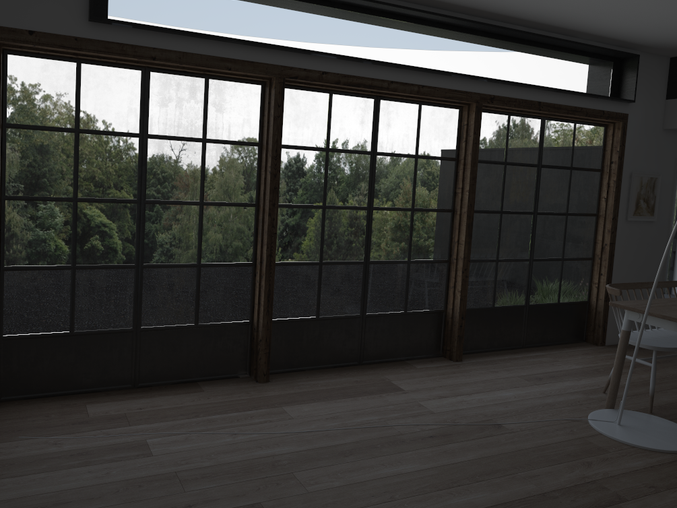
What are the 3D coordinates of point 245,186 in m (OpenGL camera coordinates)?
(-0.66, 0.48, -4.19)

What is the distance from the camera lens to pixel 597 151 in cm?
584

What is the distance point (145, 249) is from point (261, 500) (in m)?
1.87

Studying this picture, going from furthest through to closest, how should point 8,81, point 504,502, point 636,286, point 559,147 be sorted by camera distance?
point 559,147, point 636,286, point 8,81, point 504,502

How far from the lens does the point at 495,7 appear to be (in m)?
4.47

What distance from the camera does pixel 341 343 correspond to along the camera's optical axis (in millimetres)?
4764

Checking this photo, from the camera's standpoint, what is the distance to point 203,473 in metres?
2.99

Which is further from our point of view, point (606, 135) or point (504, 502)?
point (606, 135)

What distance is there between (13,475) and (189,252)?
5.64ft

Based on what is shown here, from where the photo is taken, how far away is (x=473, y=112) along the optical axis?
4.90m

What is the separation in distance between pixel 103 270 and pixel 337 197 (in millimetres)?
1783

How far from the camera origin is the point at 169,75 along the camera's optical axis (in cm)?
383

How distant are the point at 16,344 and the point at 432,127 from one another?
3.44 metres

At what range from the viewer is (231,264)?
4.22 metres

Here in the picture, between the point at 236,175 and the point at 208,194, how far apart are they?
244 millimetres

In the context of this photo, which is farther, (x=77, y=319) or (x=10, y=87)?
(x=77, y=319)

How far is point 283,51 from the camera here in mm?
4029

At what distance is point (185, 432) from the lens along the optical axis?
11.2 ft

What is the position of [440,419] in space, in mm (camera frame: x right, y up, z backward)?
(654, -1053, -3902)

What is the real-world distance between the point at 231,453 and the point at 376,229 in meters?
2.18

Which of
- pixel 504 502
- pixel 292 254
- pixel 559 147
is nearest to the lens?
pixel 504 502

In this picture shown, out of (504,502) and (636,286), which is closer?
(504,502)

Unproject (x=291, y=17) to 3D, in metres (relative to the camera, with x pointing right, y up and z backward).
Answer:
(-0.34, 1.69, -4.15)
